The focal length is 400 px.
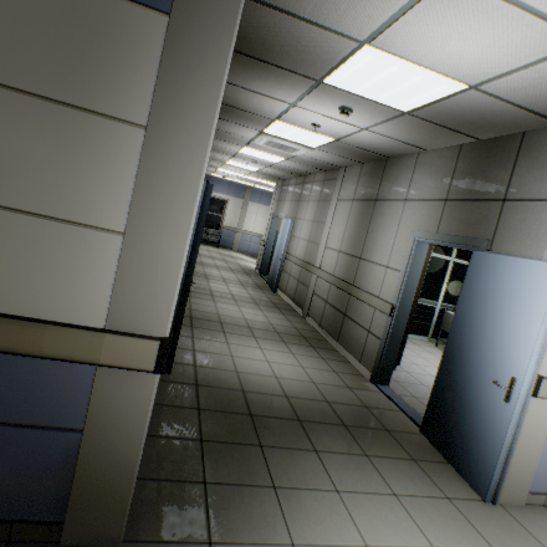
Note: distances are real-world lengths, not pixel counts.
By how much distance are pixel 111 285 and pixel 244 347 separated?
398cm

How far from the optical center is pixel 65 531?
204cm

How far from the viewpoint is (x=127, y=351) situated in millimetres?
1926

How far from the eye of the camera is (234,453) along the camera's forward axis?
10.4ft

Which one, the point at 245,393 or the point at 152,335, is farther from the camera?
the point at 245,393

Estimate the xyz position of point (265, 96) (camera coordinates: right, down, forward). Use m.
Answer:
(-0.10, -2.16, 4.81)

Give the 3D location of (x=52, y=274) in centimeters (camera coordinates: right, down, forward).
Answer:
(-101, 0, 184)

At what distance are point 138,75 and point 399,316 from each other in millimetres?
4522

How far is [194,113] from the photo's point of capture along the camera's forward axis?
1826 mm

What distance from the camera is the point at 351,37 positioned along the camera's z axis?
9.65 feet

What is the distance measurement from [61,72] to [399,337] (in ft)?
16.0

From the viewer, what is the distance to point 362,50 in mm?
3059

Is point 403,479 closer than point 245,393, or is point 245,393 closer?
point 403,479

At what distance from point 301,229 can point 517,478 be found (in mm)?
7497

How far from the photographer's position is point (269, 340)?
6.40 metres

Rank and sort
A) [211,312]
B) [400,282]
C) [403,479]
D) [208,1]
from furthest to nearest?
[211,312] > [400,282] > [403,479] > [208,1]

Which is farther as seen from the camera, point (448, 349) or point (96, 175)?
point (448, 349)

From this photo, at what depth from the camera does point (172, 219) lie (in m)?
1.89

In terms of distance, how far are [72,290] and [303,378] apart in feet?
12.2

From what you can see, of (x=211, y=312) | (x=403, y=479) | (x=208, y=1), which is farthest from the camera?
(x=211, y=312)

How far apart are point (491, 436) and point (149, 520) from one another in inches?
108

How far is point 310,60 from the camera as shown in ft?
11.4

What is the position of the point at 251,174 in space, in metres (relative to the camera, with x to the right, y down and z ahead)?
(-0.76, -3.49, 13.94)
